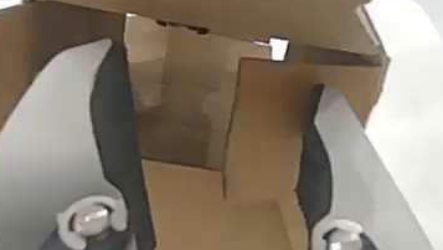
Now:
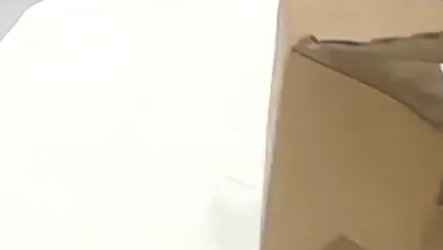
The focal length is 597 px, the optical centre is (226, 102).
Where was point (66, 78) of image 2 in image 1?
out of view
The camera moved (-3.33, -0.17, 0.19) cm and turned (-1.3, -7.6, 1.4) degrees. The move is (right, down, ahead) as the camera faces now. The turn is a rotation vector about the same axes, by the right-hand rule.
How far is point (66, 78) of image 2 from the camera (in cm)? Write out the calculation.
Match in image 1: out of view, so can't triangulate
Depth by eye ≈ 58.4 cm
